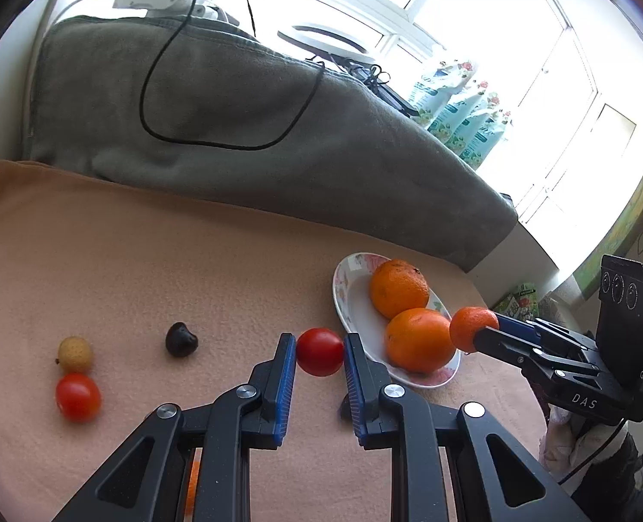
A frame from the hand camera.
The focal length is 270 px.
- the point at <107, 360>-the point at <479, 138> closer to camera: point at <107, 360>
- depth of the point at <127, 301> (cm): 17
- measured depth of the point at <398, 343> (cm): 23
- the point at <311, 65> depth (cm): 22
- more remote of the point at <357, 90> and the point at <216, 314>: point at <357, 90>
